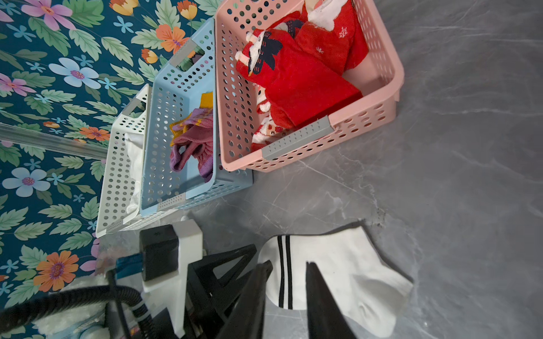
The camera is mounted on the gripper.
- Check: the white sock at (370, 290) lies to the left of the end effector?
- no
- Check: the pink basket at (242, 15) lies to the left of the end effector?
- yes
- Check: the blue basket at (170, 189) lies to the left of the end effector?
- yes
- Estimate how much forward motion is left before the fingertips draw level with the white sock at (370, 290). Measure in cm.
- 6.1 cm
- how much further does the gripper need to advance to be level with the blue basket at (170, 189)
Measure in cm.
- 26.4 cm
- what is distance of the pink basket at (242, 15) to the camera
Measure in cm.
- 35.2 cm
